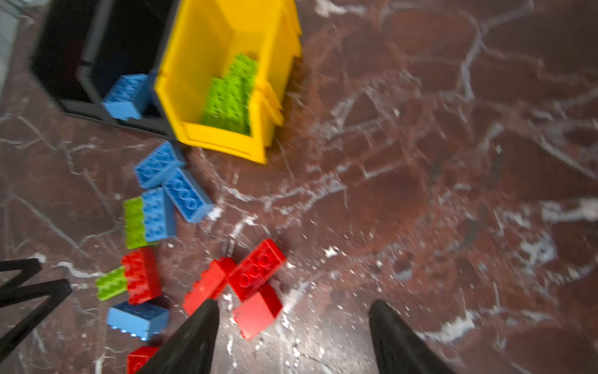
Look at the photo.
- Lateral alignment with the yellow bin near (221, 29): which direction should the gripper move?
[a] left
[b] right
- a
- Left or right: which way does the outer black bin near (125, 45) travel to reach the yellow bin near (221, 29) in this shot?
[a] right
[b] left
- a
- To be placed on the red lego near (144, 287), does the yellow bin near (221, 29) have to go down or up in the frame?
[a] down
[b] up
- a
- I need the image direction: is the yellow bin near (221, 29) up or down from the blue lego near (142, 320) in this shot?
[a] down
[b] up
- b
